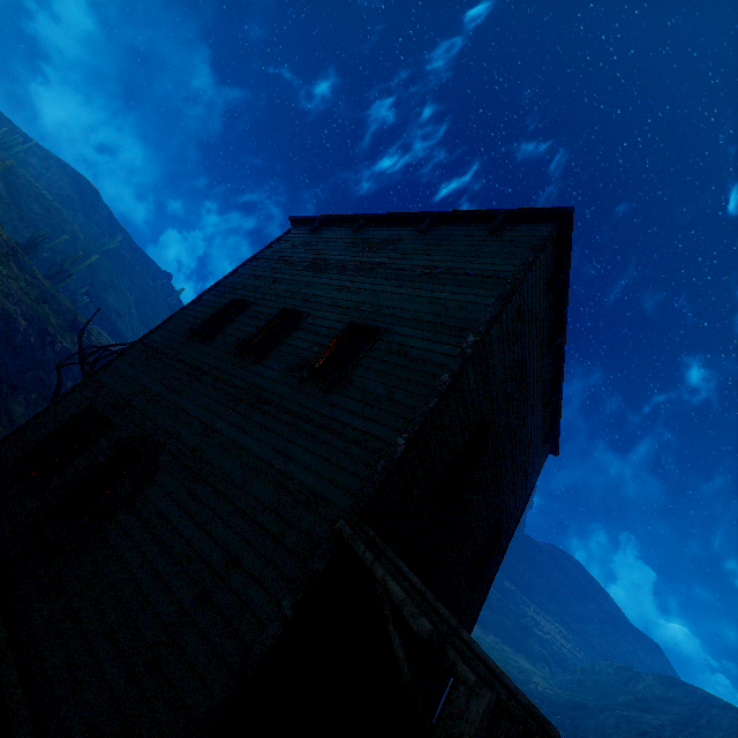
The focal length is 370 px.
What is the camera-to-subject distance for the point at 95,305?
51.9 meters

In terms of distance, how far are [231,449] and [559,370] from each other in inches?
335

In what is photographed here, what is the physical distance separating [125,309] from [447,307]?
66550 millimetres

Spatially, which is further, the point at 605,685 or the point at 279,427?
the point at 605,685

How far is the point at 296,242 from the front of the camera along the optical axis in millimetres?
10961

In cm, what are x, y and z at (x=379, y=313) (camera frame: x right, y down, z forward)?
(21, -105, 692)

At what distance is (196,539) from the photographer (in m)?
4.55

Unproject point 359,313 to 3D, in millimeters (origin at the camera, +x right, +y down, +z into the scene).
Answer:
(-190, -1083, 7148)

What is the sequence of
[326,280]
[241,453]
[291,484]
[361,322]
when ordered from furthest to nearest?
[326,280], [361,322], [241,453], [291,484]

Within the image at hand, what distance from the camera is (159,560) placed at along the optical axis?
4.48 meters

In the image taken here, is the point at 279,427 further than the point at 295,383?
No

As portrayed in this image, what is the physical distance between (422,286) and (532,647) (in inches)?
3792

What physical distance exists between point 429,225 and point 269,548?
774 cm

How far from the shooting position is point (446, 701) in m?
2.71

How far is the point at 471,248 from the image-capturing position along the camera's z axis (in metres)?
7.62

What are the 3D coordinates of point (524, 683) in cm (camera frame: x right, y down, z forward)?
(2176, 4409, 5178)

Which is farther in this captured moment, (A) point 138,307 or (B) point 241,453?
(A) point 138,307

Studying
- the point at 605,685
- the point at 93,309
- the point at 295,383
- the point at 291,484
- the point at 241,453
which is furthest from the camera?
the point at 605,685

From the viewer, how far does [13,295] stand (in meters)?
23.2

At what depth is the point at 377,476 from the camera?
4383mm

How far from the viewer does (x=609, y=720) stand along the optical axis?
4431 centimetres

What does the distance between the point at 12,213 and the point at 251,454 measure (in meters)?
63.5

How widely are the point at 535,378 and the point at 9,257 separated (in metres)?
34.1
